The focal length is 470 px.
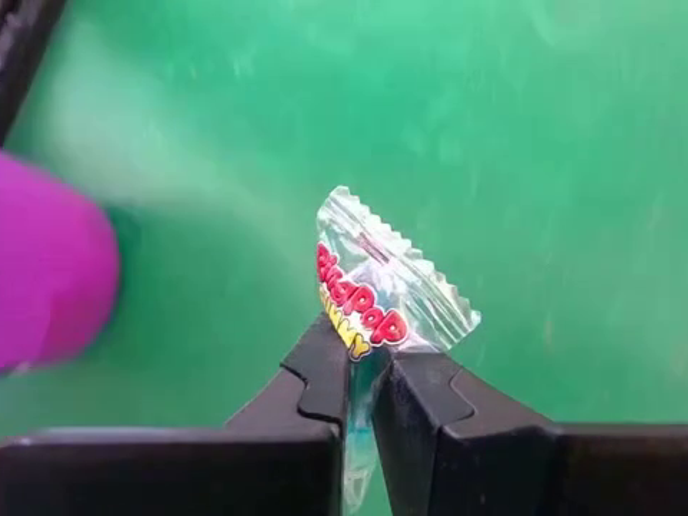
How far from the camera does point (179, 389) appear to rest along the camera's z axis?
0.28 m

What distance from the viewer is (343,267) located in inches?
3.78

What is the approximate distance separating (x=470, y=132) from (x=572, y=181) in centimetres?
5.3

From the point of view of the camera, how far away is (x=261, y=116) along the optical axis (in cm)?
28.4

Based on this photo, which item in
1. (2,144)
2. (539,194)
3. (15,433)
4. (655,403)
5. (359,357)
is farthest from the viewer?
(2,144)

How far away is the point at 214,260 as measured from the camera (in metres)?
0.28

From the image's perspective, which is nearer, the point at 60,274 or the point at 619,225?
the point at 619,225

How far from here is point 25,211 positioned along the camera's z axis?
0.22 metres

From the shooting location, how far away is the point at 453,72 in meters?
0.24

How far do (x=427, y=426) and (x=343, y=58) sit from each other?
0.810 ft

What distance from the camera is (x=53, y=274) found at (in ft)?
0.78

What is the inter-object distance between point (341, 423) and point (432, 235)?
0.18m

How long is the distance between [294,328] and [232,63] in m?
0.18

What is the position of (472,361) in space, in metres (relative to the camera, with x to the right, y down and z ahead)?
(0.059, 0.048, 0.216)

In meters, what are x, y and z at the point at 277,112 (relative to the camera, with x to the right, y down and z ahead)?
(-0.041, -0.088, 0.280)

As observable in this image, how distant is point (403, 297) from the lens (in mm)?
91

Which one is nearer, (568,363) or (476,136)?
(568,363)

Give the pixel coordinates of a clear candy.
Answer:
(383, 293)
